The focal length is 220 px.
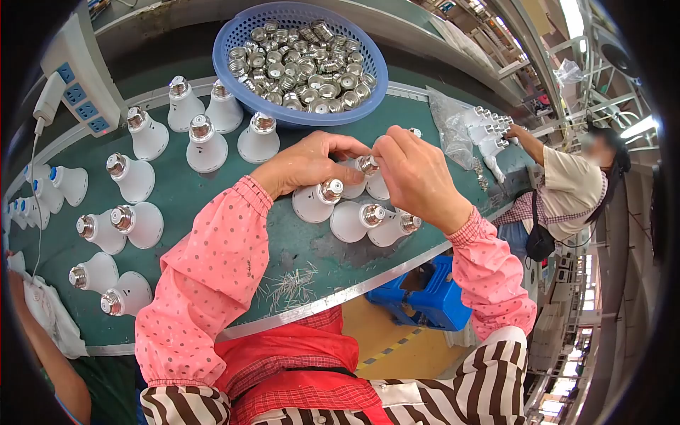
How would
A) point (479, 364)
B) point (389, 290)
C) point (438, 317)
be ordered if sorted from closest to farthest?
point (479, 364) < point (438, 317) < point (389, 290)

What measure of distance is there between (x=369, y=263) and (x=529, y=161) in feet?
4.351

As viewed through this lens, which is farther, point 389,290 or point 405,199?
point 389,290

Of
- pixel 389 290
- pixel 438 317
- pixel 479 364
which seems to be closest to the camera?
pixel 479 364

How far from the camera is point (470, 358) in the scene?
0.708 feet

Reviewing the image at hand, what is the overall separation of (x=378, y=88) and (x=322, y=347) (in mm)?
500

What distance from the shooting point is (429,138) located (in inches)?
19.16

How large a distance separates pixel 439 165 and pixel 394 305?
0.989m

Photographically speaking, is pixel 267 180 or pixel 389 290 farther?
pixel 389 290

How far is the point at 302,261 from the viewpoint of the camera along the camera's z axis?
31.1cm

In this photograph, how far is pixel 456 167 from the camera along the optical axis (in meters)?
0.507

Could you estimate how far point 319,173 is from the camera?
0.829ft

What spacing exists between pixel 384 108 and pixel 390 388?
0.524 meters

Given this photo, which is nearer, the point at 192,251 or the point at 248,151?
the point at 192,251

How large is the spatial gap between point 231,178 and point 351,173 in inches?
6.85

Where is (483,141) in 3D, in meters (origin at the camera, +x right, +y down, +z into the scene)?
(0.519, -0.261, 0.598)

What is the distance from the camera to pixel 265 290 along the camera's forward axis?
282 mm

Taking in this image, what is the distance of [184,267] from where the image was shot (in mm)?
172

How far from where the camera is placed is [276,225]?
11.98 inches

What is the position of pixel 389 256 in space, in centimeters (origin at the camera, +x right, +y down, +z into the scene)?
(9.7, 7.1, 37.6)

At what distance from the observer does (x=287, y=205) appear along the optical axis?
31.7 cm

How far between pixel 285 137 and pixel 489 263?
0.342 meters

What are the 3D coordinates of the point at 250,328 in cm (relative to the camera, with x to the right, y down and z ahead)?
(-12.0, 15.8, 26.0)
